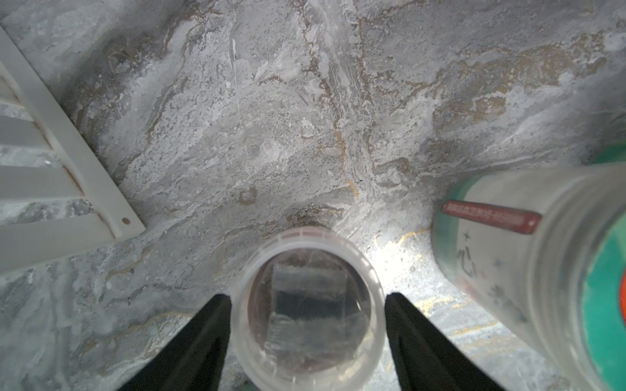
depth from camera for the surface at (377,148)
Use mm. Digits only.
154
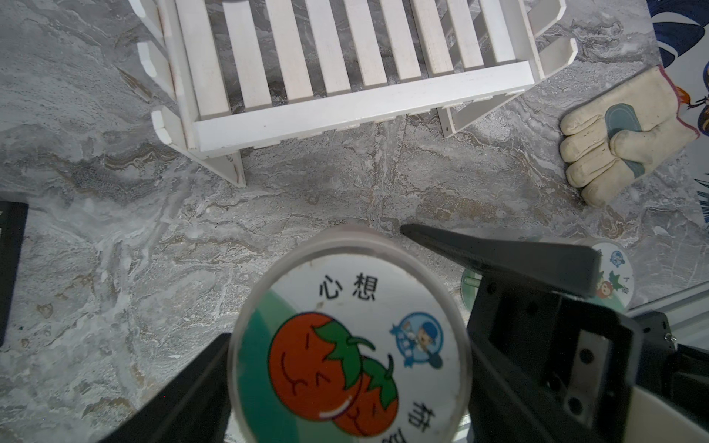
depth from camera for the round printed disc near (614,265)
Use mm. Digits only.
286
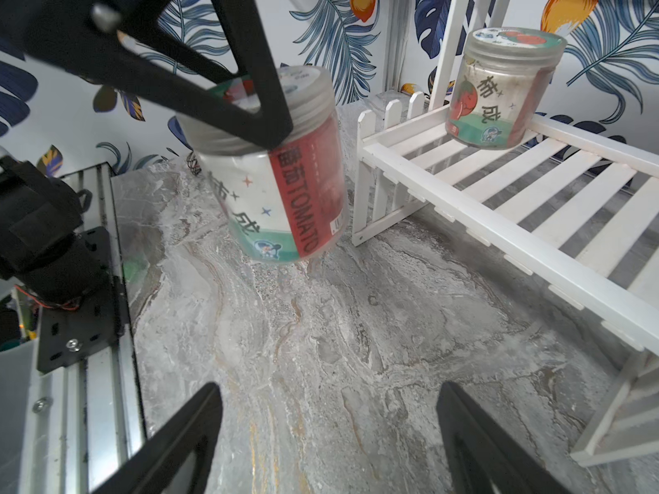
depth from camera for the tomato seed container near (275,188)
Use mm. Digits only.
137
